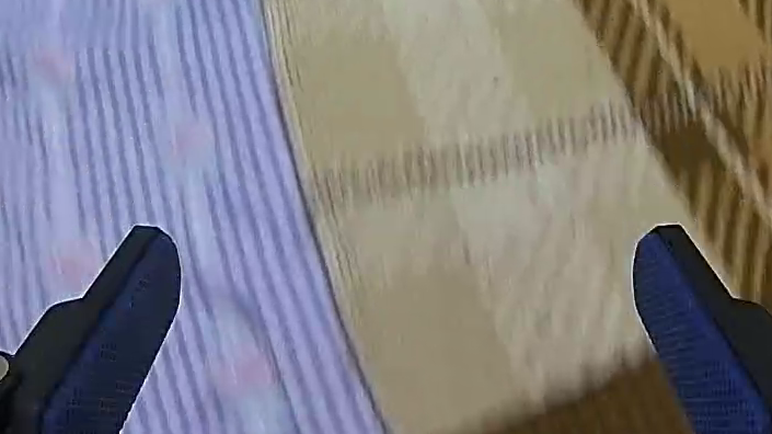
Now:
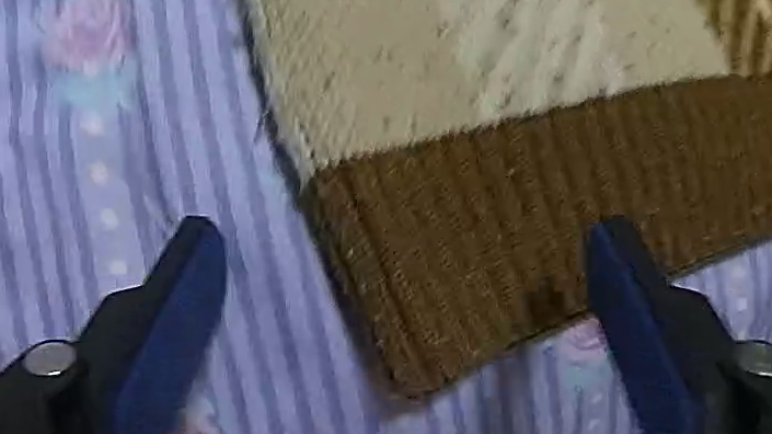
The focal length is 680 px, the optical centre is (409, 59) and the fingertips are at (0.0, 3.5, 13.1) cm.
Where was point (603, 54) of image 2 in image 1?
[625, 324]
